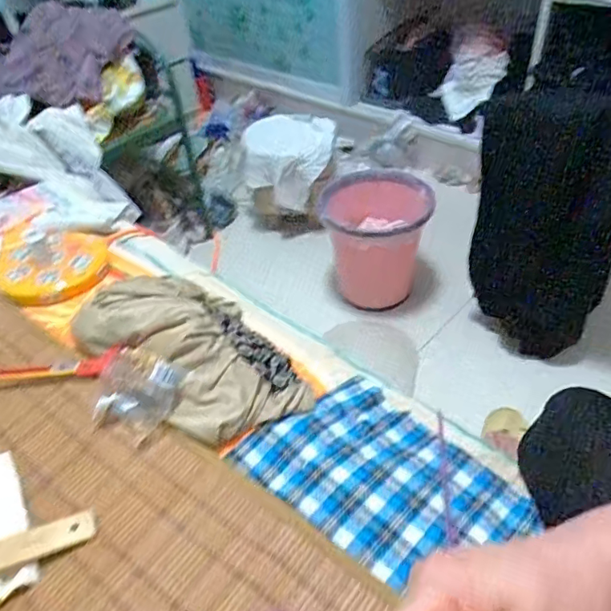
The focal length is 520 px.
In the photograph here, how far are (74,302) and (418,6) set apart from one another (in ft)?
4.549

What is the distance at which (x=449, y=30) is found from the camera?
1.522 m

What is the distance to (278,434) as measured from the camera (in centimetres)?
55.4

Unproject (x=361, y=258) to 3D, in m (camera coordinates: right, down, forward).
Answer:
(0.142, -0.119, 1.314)

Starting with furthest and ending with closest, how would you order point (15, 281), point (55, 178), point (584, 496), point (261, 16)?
point (261, 16) → point (55, 178) → point (15, 281) → point (584, 496)

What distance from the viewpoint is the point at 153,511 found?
501mm

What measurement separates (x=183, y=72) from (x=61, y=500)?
6.379ft

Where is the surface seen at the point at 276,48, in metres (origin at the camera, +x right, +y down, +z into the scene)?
(-0.109, -0.954, 1.921)

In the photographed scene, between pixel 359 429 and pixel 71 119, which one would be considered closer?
pixel 359 429

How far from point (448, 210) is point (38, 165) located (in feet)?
4.016

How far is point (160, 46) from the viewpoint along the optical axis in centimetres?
205.8

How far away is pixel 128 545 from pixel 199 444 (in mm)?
113

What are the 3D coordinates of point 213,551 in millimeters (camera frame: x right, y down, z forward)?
(-84, 224, 471)

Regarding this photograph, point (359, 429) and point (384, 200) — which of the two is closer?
point (359, 429)

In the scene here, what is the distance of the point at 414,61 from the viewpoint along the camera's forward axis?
1651 millimetres

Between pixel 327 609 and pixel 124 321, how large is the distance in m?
0.391

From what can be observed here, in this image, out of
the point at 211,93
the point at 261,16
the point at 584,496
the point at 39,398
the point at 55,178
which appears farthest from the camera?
the point at 211,93

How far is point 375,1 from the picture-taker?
1636mm

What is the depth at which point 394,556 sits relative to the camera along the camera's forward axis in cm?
46.1

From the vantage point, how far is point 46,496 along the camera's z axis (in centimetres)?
52.0

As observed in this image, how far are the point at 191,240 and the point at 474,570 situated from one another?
56.31 inches

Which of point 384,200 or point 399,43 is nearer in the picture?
point 384,200

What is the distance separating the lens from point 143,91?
133.3 cm
